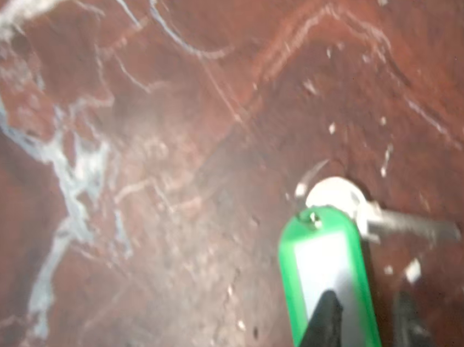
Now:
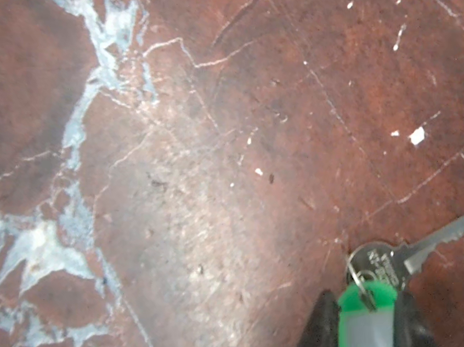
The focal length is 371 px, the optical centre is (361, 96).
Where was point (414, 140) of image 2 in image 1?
[410, 277]
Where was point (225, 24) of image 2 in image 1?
[200, 160]
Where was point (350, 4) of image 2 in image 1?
[332, 128]
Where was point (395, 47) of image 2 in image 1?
[382, 171]
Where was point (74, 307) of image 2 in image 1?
out of view
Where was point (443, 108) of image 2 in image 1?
[439, 237]
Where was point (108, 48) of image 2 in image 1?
[78, 196]
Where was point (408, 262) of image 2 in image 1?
out of view
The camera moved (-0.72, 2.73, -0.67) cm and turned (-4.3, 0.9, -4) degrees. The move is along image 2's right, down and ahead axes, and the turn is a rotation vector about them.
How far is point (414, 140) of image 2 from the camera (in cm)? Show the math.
Match in image 1: (410, 277)
Lens distortion: small, but non-square pixels can throw off triangulation
Depth by eye ≈ 11.3 cm
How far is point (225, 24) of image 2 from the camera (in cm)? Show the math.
Match in image 1: (200, 160)
Lens distortion: small
Corrected for the turn = (200, 160) rotated by (4.3, -0.9, 4) degrees = (191, 120)
Disparity in y = 120 − 24 = 96 px
Pixels from centre = 120 − 96 = 24 px
Depth = (focal length × move down − pixels from centre × move ahead) / disparity = (371 × 2.73 − 24 × (-0.67)) / 96 = (1012.83 − (-16.08)) / 96 = 1028.91 / 96 = 10.7 cm
